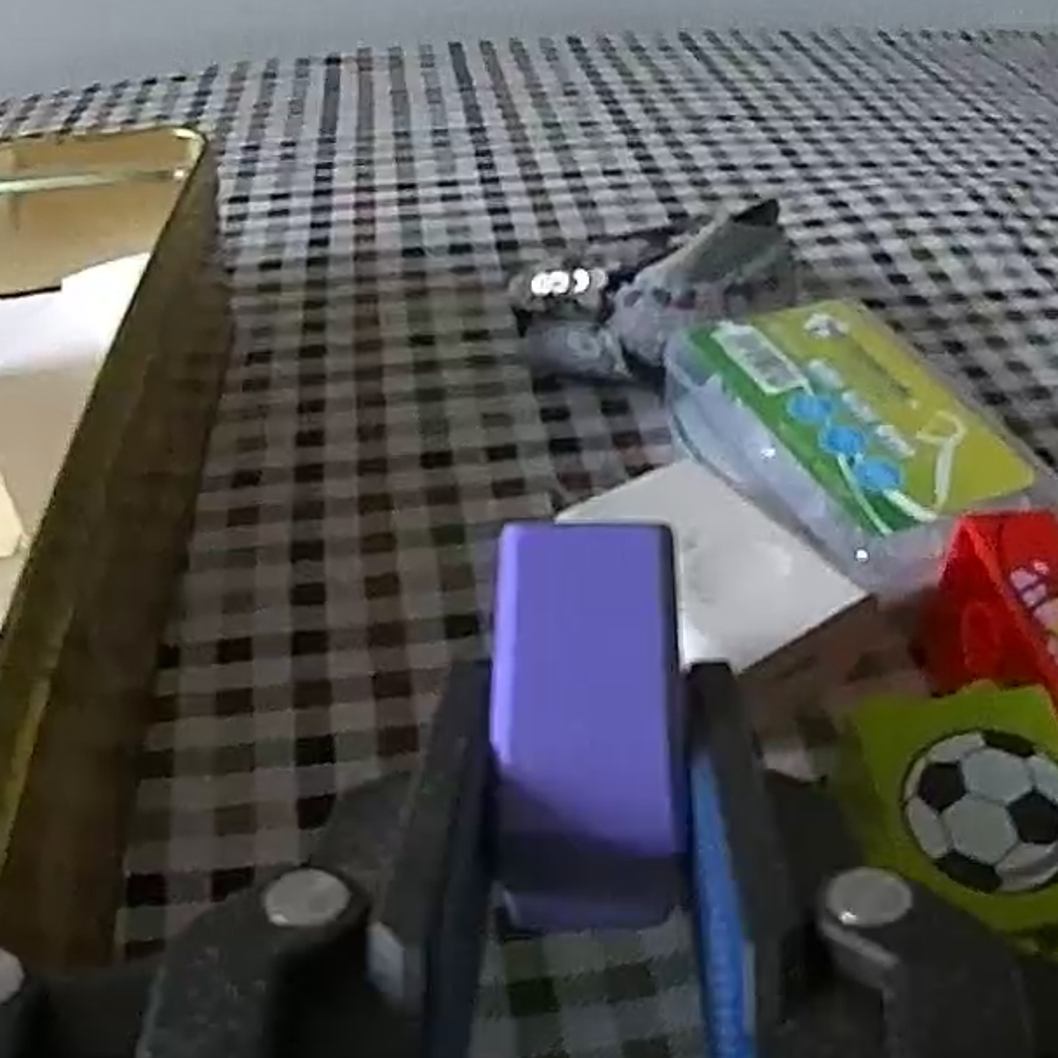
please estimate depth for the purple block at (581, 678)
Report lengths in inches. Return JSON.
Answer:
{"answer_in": 4.1}
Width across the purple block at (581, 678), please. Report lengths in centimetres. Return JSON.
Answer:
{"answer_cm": 1.9}
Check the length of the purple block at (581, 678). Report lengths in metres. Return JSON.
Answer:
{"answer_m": 0.043}
